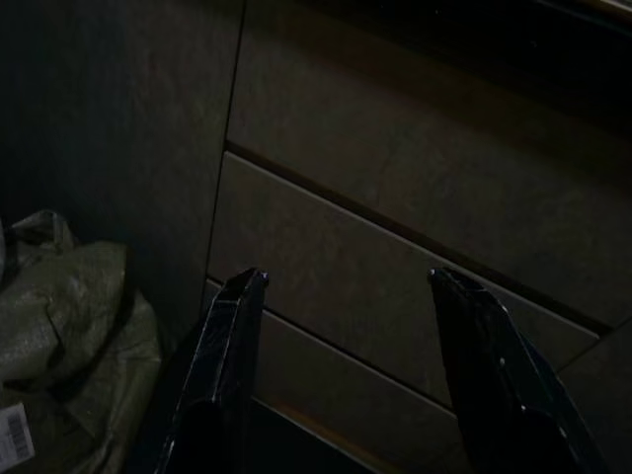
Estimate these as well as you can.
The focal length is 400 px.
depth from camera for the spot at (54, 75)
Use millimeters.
About 541 mm.

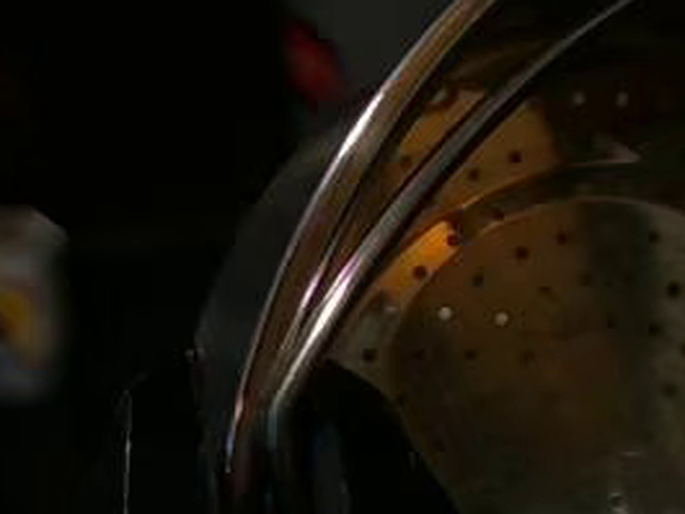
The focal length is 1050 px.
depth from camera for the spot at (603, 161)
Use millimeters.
About 153 mm.

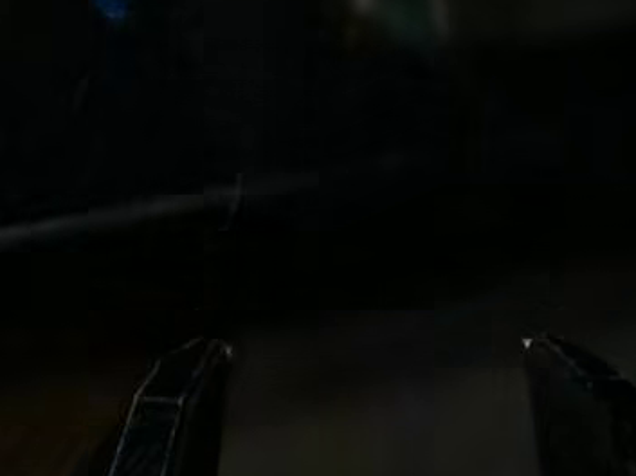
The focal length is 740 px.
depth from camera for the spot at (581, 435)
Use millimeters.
About 91 mm.

